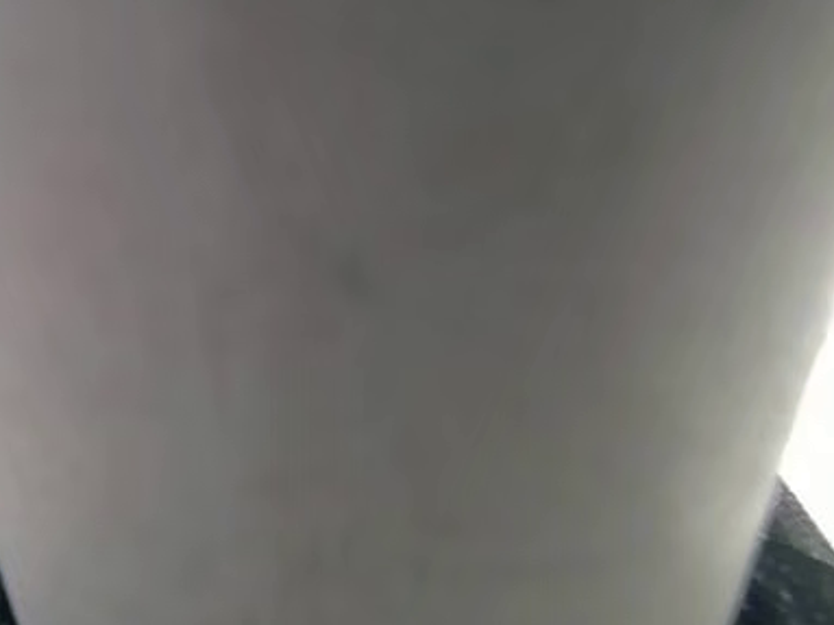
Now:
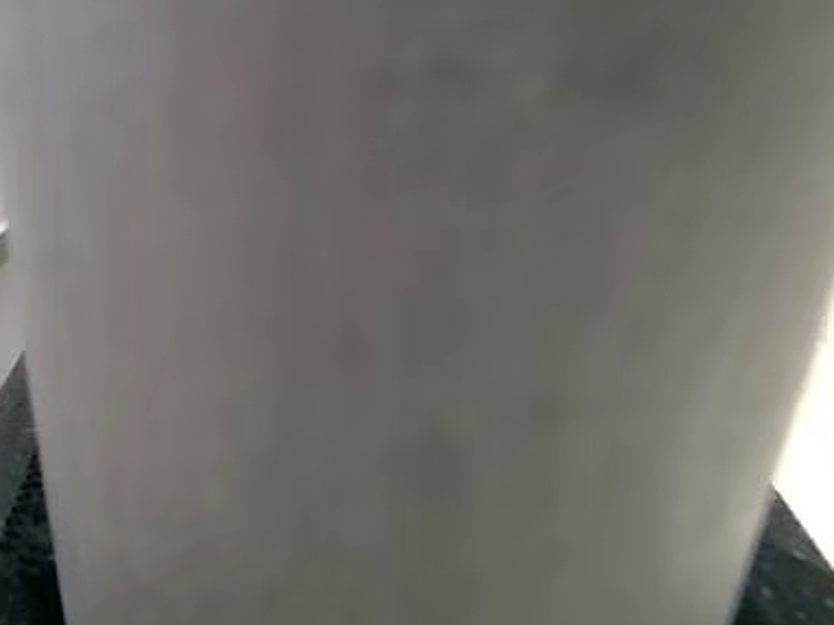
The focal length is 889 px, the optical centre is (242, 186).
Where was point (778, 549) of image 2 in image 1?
on the gripper
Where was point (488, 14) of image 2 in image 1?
out of view
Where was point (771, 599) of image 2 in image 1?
on the gripper
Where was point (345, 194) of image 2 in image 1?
out of view
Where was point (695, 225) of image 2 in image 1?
out of view
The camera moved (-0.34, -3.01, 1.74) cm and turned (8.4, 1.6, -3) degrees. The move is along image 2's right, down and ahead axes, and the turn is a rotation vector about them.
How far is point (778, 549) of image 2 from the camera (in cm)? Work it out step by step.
Same point in image 1: it moves with the camera, so can't triangulate
Depth ≈ 6.7 cm
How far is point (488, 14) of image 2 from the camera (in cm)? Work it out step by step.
Same point in image 1: out of view, so can't triangulate
Depth ≈ 4.8 cm
